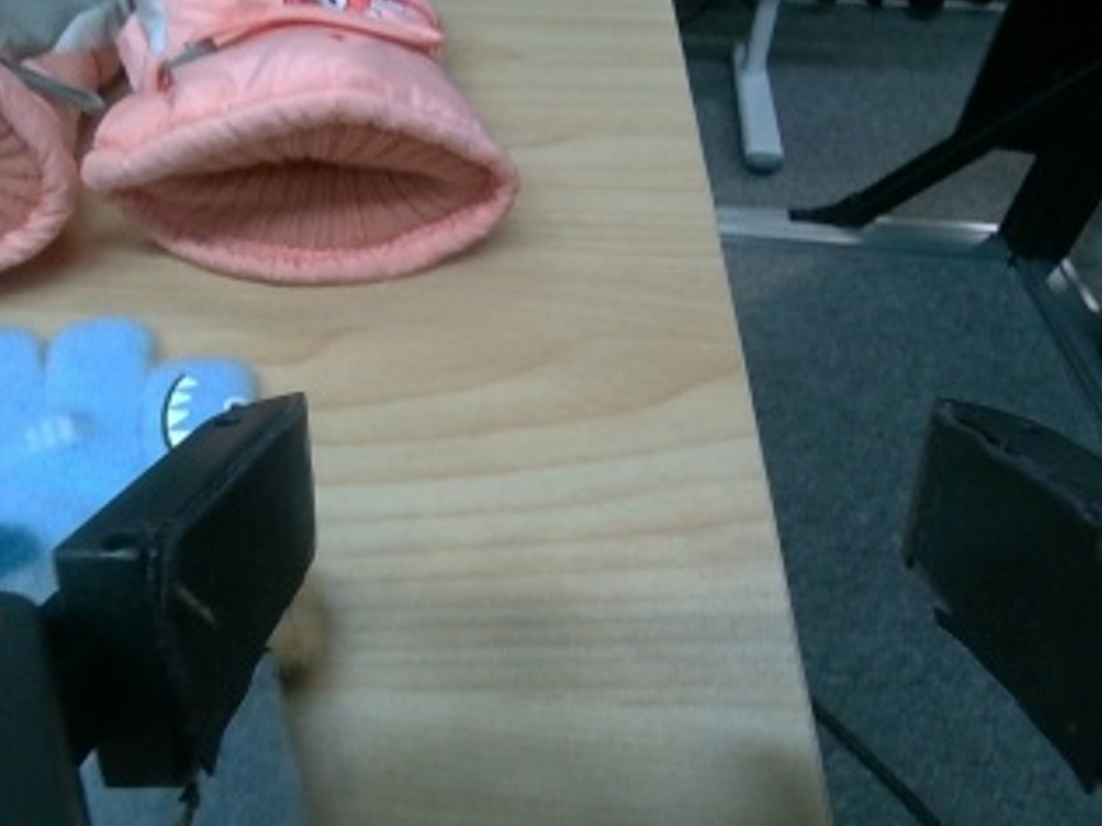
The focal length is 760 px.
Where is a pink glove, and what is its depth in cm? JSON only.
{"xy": [295, 152], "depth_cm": 16.6}
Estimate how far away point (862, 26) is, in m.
1.915
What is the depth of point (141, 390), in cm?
15.4
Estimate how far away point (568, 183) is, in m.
0.222
